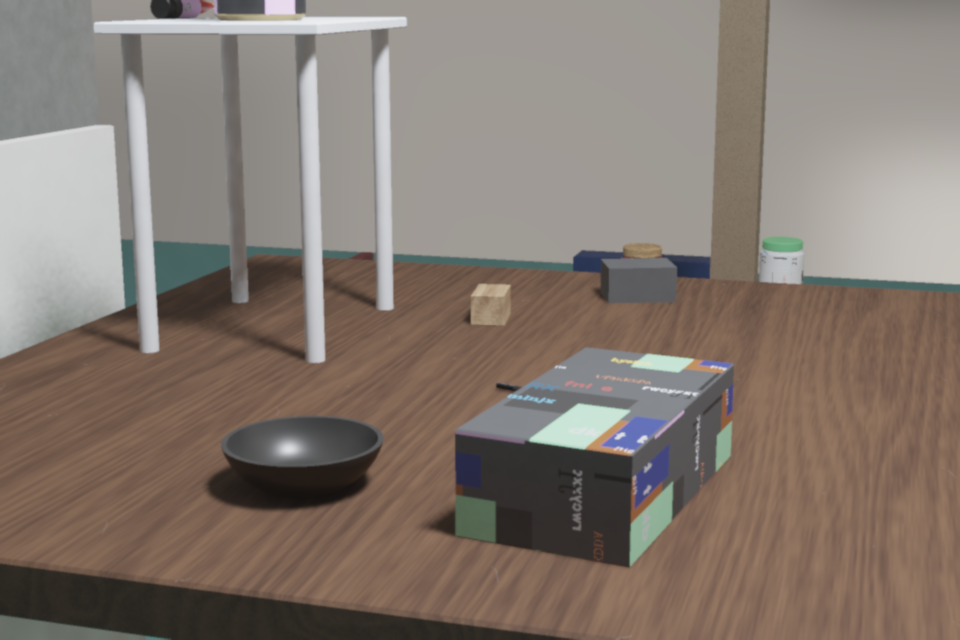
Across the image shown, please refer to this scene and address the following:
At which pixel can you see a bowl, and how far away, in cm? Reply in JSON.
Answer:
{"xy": [302, 449], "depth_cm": 77.7}

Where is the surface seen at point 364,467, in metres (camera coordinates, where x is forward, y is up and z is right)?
(0.726, -0.078, -0.061)

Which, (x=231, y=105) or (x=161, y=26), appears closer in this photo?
(x=161, y=26)

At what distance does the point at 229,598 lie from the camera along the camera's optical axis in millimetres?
620

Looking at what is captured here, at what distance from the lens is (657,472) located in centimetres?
66.6

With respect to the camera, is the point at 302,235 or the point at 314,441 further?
the point at 302,235

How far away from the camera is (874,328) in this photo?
3.597 ft

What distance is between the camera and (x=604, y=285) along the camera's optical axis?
1206 mm

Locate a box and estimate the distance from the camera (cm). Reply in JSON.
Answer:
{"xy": [594, 454], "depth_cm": 63.6}

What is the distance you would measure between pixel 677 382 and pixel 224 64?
571 millimetres

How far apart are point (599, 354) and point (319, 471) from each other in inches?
7.40

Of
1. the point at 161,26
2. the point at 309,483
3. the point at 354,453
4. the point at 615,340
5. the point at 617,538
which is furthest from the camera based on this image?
the point at 615,340

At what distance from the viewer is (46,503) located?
72.4 centimetres

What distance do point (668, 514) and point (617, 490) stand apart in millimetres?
66

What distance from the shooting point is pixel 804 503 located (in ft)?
2.367

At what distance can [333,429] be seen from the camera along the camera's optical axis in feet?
2.559

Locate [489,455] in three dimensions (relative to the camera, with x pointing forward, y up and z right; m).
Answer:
(0.660, -0.065, 0.005)

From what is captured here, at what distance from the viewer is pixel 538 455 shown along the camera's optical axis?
2.128 ft

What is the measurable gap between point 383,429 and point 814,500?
0.265 metres
